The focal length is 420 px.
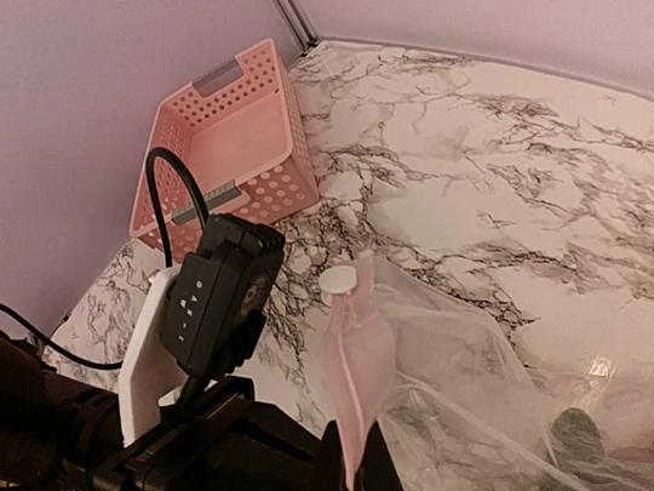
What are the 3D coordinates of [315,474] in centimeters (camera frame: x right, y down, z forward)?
(-0.2, 4.3, 7.1)

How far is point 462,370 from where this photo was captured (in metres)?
0.290

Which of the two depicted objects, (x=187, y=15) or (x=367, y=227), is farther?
(x=187, y=15)

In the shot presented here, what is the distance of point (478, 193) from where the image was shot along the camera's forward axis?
1.206ft

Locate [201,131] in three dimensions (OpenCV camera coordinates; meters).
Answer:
(-0.205, -0.183, 0.642)

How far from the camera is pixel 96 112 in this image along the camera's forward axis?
54.2 centimetres

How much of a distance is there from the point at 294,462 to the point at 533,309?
23.1cm

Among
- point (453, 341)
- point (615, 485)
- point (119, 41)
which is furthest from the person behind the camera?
point (119, 41)

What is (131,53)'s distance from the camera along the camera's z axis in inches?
21.35

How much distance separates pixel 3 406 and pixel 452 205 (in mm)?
365

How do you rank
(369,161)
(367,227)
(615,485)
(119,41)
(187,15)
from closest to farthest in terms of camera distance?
(615,485) < (367,227) < (369,161) < (119,41) < (187,15)

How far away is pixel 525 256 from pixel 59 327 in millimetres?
632

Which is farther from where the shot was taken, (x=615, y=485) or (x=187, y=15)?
(x=187, y=15)

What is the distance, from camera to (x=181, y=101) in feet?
1.969

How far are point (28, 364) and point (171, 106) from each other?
545 millimetres

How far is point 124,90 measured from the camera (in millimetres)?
558

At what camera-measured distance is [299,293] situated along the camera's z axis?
0.395 metres

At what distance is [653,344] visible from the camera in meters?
0.231

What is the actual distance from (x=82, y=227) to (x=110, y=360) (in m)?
0.246

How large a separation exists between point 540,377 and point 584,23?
1.191 ft

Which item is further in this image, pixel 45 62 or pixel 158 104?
pixel 158 104

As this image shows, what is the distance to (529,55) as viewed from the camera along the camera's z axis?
17.05 inches

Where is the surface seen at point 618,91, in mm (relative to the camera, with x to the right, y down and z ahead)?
(315, -163, 354)
